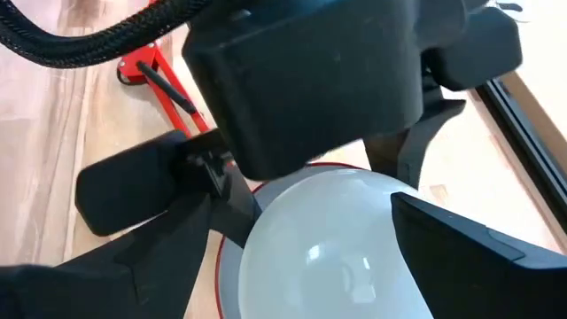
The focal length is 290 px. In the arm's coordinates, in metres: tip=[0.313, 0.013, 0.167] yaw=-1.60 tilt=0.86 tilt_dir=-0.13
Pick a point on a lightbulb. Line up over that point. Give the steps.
Lightbulb: at (328, 239)
Going straight down, the gripper lands at: (310, 208)
Gap right in the image ≈ 0.011 m
Gap up in the image ≈ -0.007 m
Image right, in the arm's axes = (cos(yaw), sin(yaw)) = (cos(-1.60), sin(-1.60)) = (-0.029, -1.000)
Image up, in the arm's axes = (-sin(yaw), cos(yaw)) = (1.000, -0.029)
Move = gap right * image right + gap up * image up = 0.011 * (-0.029, -1.000) + (-0.007) * (1.000, -0.029) = (-0.007, -0.011) m
New position = tip + move = (0.313, 0.013) + (-0.007, -0.011) = (0.306, 0.002) m
Distance to move = sqrt((-0.007)^2 + (-0.011)^2) = 0.013 m
Lined up before the move (within 0.02 m)? 0.013 < 0.02, so yes
